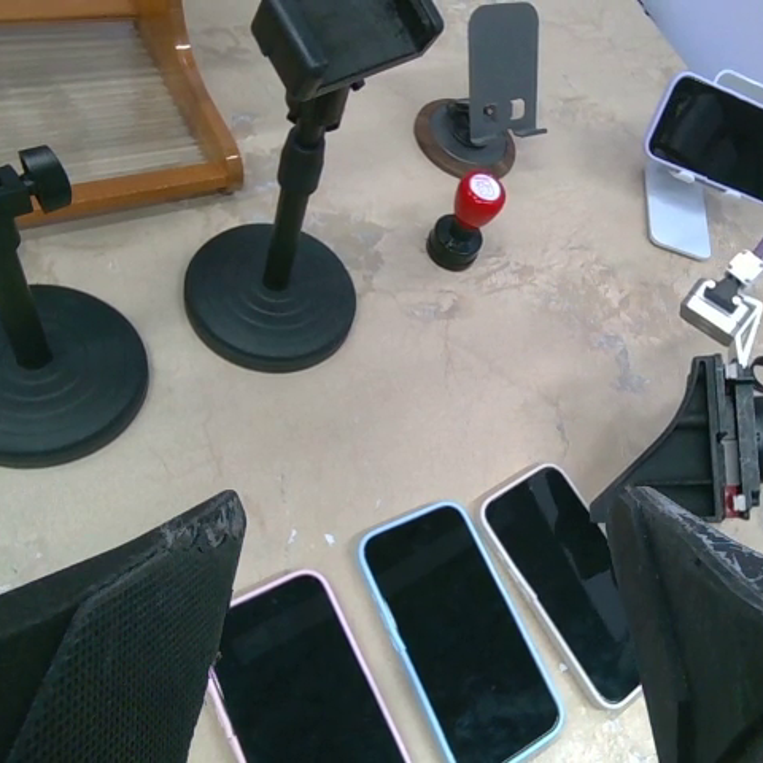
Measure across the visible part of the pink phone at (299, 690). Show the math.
Real size ≈ 7.1 cm
Edge pixels: (225, 724), (360, 663)
Apparent size = √((360 - 225)² + (724 - 663)²) = 148 px
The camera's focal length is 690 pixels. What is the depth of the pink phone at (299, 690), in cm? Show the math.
Depth = focal length × real size / apparent size = 690 × 7.1 / 148 = 33.1 cm
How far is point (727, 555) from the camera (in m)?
0.104
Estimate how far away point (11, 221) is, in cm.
28.3
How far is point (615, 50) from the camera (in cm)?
76.7
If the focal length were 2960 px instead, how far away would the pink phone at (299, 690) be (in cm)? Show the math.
Depth = focal length × real size / apparent size = 2960 × 7.1 / 148 = 142.0 cm
